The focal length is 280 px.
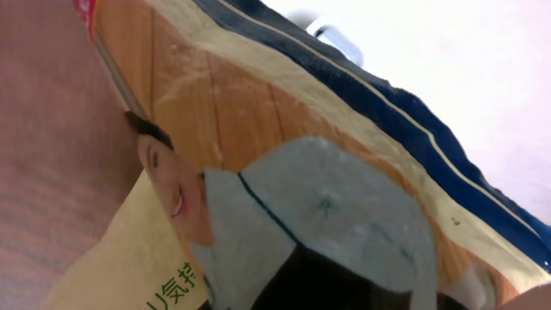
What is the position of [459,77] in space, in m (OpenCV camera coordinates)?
(0.241, -0.104, 0.368)

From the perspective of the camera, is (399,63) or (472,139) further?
(472,139)

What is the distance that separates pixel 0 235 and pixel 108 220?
0.066 m

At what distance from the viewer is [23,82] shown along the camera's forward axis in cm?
21.6

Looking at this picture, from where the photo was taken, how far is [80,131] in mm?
234

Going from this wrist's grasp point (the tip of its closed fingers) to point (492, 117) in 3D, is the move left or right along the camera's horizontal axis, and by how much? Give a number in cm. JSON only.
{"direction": "right", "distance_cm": 32.4}

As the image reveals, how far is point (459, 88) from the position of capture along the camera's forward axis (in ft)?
1.260

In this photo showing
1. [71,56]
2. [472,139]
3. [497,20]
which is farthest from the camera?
[472,139]

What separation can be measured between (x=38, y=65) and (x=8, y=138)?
0.205 ft

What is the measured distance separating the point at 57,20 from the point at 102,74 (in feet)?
0.172

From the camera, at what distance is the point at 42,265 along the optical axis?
20.9cm

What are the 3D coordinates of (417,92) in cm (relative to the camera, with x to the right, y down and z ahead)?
(20.8, -9.4, 41.5)

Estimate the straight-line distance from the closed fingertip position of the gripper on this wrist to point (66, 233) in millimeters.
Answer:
210

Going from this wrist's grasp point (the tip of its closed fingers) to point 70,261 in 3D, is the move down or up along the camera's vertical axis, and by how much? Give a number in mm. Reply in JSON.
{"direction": "down", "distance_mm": 50}

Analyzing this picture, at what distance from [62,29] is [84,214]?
0.516ft

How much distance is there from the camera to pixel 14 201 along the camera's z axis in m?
0.205

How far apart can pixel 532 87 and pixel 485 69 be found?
0.212ft

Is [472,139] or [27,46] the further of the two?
[472,139]

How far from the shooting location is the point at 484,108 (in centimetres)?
40.5

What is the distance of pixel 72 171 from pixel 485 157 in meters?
0.619

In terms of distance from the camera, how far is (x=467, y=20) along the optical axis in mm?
297

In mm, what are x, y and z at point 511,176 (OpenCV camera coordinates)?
(460, 40, 543)

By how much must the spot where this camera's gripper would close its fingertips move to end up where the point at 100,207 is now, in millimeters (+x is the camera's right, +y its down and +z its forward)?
(-150, 10, 140)

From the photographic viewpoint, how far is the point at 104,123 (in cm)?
24.5

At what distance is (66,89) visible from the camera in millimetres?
231

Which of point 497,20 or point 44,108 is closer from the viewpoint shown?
point 44,108

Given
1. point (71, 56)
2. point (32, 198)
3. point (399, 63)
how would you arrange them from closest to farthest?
1. point (32, 198)
2. point (71, 56)
3. point (399, 63)
